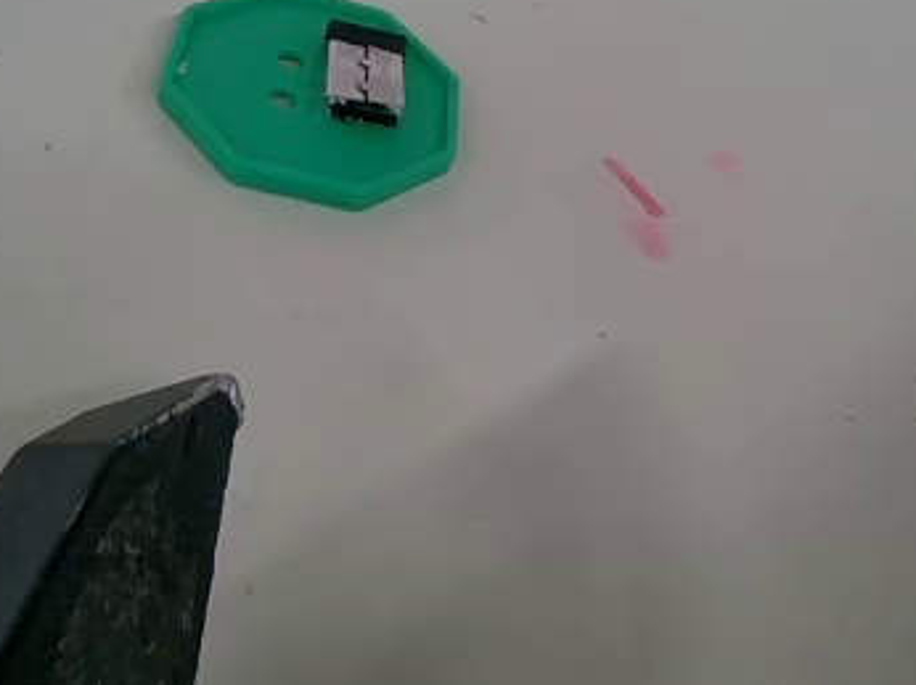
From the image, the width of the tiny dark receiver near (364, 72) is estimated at 0.012 meters.
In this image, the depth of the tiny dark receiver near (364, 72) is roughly 0.159 meters.
